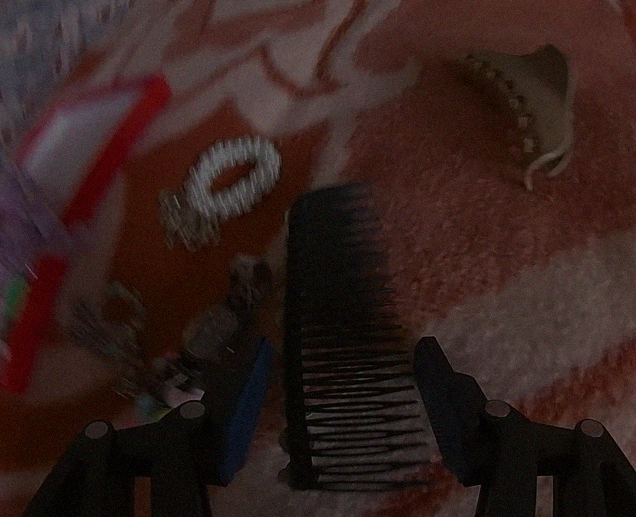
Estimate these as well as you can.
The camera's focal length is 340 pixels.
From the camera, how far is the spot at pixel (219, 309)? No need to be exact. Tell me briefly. It's about 15 centimeters away.
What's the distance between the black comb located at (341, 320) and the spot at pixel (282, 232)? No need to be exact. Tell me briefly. approx 7 centimeters
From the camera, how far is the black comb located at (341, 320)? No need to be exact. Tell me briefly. Maybe 13 centimeters.
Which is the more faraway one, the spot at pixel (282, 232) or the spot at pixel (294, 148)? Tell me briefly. The spot at pixel (294, 148) is further away.
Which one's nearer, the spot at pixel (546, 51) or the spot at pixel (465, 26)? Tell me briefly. The spot at pixel (546, 51) is the nearer one.
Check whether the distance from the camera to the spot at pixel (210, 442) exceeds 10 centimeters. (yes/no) No.
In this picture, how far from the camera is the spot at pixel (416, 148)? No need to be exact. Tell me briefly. Roughly 17 centimeters.
